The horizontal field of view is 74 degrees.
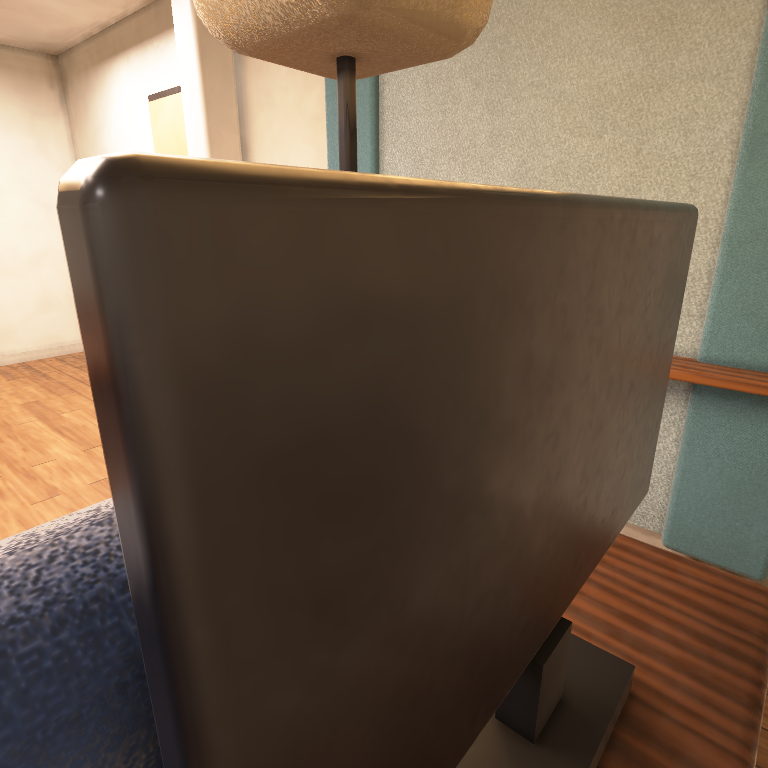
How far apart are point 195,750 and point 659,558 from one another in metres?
1.186

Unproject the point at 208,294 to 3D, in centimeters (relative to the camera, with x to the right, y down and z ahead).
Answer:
(-7.0, -3.6, 20.2)

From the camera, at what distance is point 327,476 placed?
27.9 centimetres

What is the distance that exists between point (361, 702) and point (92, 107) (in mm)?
5390

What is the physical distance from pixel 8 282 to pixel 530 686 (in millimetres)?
5524

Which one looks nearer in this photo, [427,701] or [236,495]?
[236,495]

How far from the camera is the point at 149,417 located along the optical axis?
0.656ft

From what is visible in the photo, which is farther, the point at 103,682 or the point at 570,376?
the point at 570,376

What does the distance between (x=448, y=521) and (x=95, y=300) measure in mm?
297

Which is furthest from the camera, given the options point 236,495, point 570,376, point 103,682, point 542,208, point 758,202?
point 758,202

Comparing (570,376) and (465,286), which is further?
(570,376)

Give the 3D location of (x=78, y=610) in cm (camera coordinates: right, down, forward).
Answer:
(-19.3, 14.3, 31.9)

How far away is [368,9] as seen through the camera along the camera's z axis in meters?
0.700

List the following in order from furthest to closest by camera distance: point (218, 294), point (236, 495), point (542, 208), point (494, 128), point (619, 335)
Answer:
point (494, 128), point (619, 335), point (542, 208), point (236, 495), point (218, 294)

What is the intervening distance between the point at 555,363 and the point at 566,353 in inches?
1.07

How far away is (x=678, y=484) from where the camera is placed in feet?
6.089

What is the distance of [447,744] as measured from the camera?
0.490m

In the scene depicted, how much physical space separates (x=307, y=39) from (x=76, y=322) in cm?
526.8

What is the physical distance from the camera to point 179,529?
0.712 ft

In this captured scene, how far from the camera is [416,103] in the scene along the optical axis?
222.7 cm

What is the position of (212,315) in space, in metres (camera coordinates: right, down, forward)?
(-0.070, -0.028, 0.206)

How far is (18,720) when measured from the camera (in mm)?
278

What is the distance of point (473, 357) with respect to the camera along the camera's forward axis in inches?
14.80
